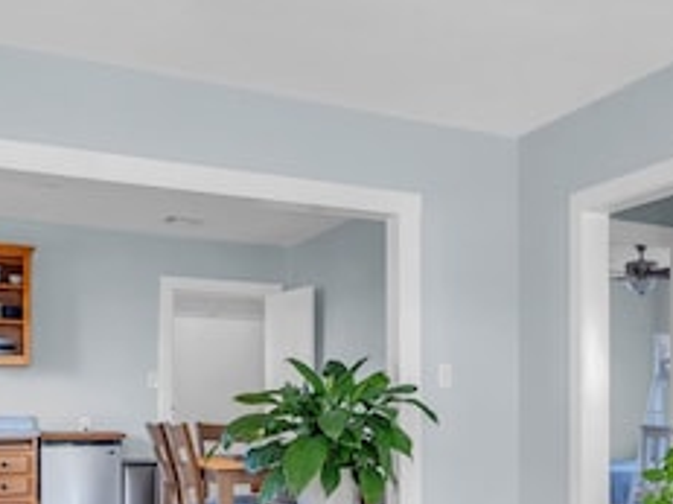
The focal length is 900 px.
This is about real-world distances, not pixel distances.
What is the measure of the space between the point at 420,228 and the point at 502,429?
3.67 feet

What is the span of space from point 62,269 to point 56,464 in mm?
1548

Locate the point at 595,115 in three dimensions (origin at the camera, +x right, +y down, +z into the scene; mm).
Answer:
(1226, -631, 4188)

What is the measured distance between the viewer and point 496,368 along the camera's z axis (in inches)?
180

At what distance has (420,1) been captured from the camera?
3336 millimetres

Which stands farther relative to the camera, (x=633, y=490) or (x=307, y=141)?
(x=633, y=490)

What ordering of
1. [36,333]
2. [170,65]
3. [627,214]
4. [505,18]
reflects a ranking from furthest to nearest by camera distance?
[36,333] → [627,214] → [170,65] → [505,18]

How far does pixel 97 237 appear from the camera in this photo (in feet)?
23.7

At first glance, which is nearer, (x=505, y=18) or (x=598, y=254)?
(x=505, y=18)

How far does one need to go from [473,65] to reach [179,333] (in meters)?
6.15

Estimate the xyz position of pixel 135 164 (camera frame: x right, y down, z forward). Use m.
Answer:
(-0.82, -0.35, 4.04)

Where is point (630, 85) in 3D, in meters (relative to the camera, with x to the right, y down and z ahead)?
(1.31, -0.73, 3.96)

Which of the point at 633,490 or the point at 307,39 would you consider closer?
the point at 307,39

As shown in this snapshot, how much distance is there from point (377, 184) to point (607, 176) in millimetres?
1121

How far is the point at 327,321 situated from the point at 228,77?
124 inches

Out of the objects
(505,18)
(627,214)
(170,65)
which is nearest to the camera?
(505,18)

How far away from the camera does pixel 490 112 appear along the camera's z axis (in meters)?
4.45

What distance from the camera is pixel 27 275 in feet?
22.3

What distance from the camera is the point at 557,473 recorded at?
13.8 feet

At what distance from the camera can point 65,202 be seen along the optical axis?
21.1 feet

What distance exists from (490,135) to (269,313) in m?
3.28

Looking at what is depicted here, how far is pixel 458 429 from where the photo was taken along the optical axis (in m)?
4.44

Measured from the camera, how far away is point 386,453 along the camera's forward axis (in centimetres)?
409
